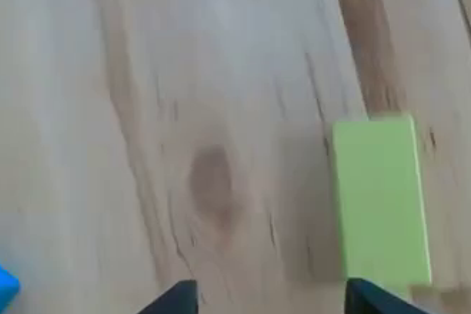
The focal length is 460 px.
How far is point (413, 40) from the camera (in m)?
0.179
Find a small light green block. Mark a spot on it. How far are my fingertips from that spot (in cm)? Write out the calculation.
Where the fingertips would meet: at (274, 298), depth ≈ 10.9 cm
Small light green block: at (377, 170), depth ≈ 16.3 cm
Ahead = object depth - fingertip depth = 16.3 - 10.9 = 5.4 cm
Right of the fingertips ≈ 4.2 cm
Down from the fingertips ≈ -3.6 cm
Distance = √(ahead² + right² + down²) = √(5.4² + 4.2² + (-3.6)²) = 7.7 cm
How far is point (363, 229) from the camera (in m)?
0.162
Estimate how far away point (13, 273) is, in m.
0.191
